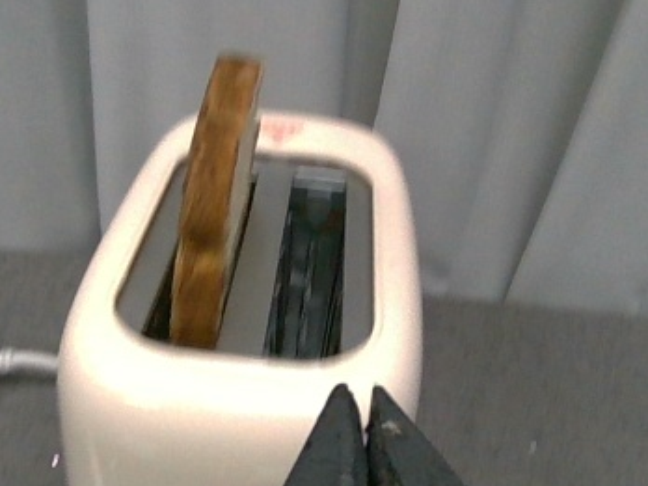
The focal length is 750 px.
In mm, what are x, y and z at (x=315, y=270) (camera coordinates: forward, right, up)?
(337, -4, -13)

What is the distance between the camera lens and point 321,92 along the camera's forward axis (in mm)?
473

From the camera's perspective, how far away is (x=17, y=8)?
457mm

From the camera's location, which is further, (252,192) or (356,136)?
(356,136)

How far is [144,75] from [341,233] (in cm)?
19.9

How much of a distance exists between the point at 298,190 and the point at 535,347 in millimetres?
253

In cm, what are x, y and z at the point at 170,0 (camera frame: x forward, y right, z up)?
(44.1, -9.1, 14.3)

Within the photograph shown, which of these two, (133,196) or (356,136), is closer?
(133,196)

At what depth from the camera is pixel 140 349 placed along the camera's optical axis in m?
0.237

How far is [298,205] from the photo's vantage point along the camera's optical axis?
355mm

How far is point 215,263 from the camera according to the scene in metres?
0.239

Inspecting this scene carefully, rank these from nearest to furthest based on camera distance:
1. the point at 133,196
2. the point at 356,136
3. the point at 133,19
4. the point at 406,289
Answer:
the point at 406,289, the point at 133,196, the point at 356,136, the point at 133,19

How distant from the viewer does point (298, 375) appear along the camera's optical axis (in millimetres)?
237

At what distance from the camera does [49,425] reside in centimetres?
42.0

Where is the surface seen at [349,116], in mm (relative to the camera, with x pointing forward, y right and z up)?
(498, 16, 83)

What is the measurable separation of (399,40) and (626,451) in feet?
0.923

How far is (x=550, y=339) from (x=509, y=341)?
0.031 meters

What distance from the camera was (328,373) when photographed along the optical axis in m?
0.239

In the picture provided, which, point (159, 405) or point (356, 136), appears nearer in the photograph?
point (159, 405)

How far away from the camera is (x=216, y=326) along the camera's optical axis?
0.827 ft

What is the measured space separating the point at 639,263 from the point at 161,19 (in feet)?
1.213

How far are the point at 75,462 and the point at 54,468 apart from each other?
154 millimetres

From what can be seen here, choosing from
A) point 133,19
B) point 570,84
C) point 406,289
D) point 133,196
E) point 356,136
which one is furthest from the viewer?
point 570,84
